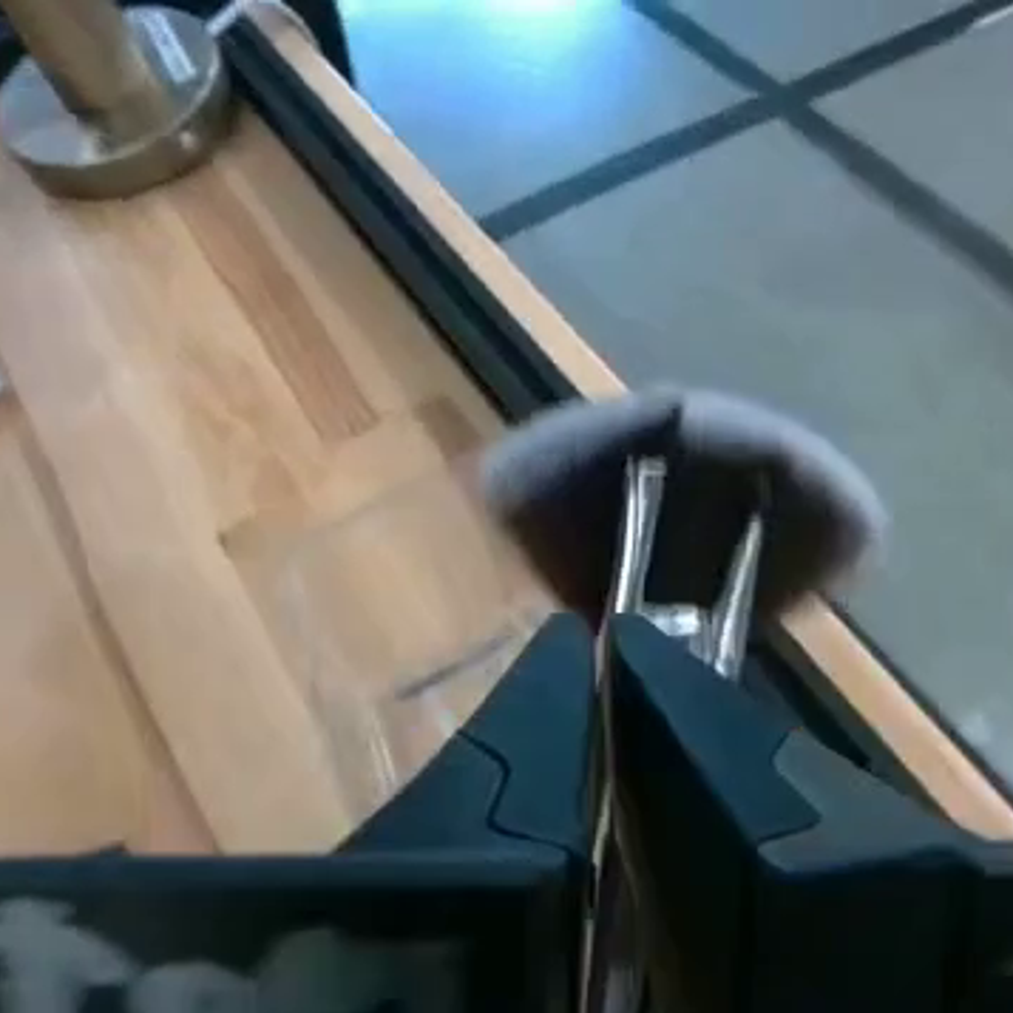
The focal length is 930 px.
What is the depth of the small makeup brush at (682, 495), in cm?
15.4
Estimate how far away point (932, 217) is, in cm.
155.6
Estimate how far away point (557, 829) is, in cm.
6.0
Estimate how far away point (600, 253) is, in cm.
155.6
